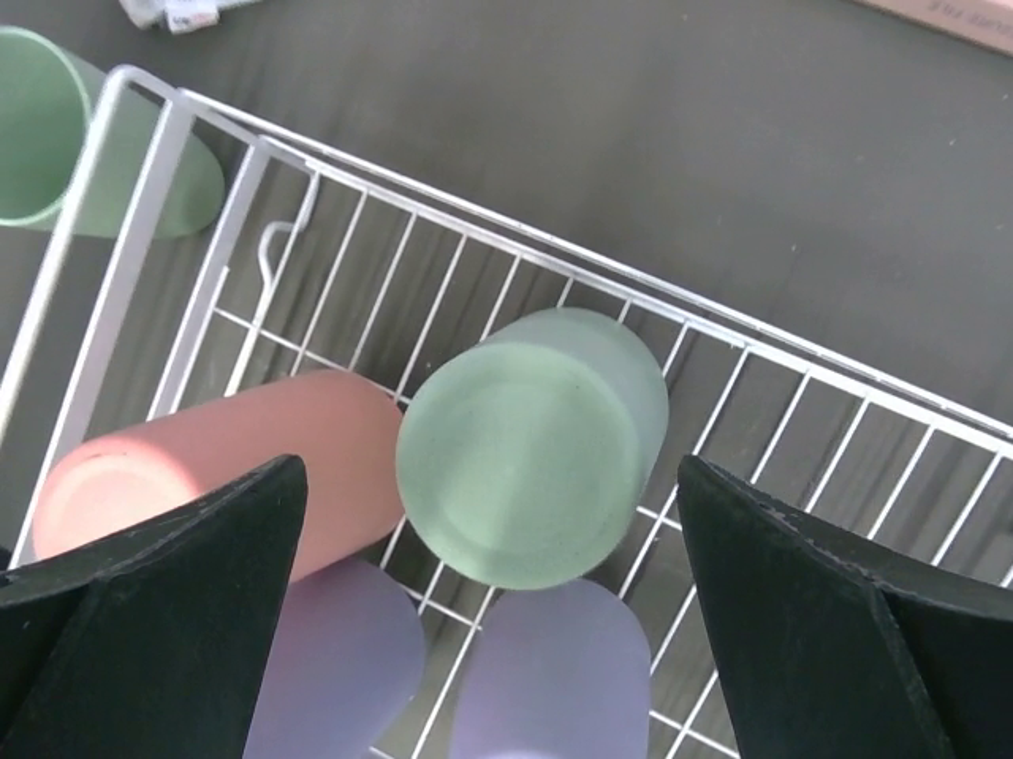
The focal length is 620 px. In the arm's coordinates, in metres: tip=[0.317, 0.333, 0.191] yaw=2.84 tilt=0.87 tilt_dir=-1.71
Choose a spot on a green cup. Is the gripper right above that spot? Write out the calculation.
Green cup: at (529, 441)
Spot straight below the gripper: (490, 468)
Error right in the picture ≈ 0.009 m
Error up in the picture ≈ 0.007 m
Picture right, in the arm's axes = (cos(yaw), sin(yaw)) = (cos(2.84), sin(2.84)) = (-0.955, 0.297)
Picture up, in the arm's axes = (-sin(yaw), cos(yaw)) = (-0.297, -0.955)
Move = error right × picture right + error up × picture up = 0.009 × (-0.955, 0.297) + 0.007 × (-0.297, -0.955) = (-0.011, -0.004) m
New position = tip + move = (0.317, 0.333) + (-0.011, -0.004) = (0.306, 0.329) m
Distance to move = √((-0.011)² + (-0.004)²) = 0.012 m
Lined up (within 0.02 m)? 0.012 < 0.02, so yes
